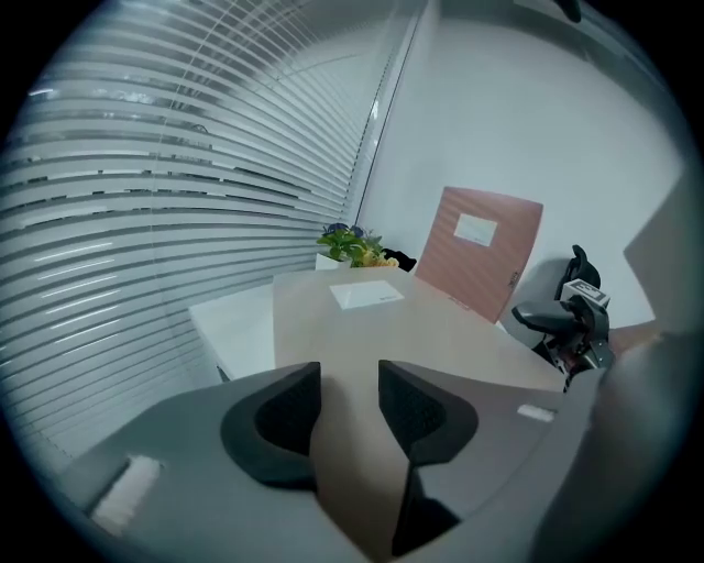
From the camera, how far is the point seen at (x=481, y=255)? A rough figure will do. Tell me briefly.
Answer: About 301 mm from the camera.
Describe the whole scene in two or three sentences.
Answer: A gripper with two dark fingertips reaches over a pale tabletop in a room with white walls and a window covered by horizontal blinds. A flat pinkish panel with a white label stands at the edge of the table, and a leafy plant with some yellow and blue parts sits near the corner. Another mechanical device with black and grey parts is visible on the right.
Pick the nearer of point (x=417, y=376) and point (x=343, y=252). Tell me briefly.
Answer: Point (x=417, y=376), it seems.
Which is closer to where the photo was taken from, point (x=447, y=227) or point (x=268, y=334)? Tell me briefly.
Answer: Point (x=268, y=334) is closer.
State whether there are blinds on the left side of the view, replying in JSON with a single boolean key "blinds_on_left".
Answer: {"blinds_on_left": true}
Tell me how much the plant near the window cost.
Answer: The photo can't show what the plant cost, so I can't tell.
